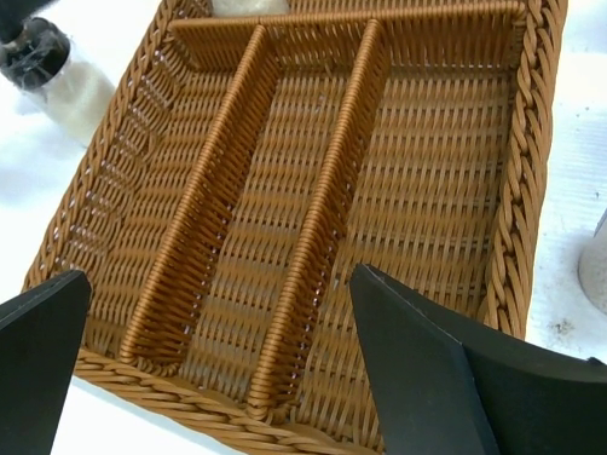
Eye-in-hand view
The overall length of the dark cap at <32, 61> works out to 6 cm.
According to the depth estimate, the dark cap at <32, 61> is 37 cm from the camera.
